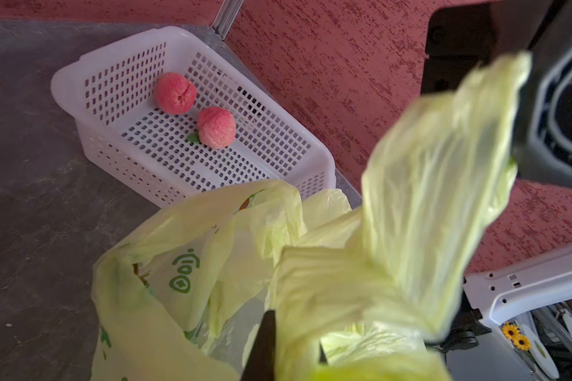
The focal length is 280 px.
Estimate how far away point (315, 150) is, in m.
0.521
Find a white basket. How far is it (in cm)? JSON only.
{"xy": [274, 134], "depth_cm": 52.4}
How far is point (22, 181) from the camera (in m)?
0.299
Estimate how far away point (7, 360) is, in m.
0.224
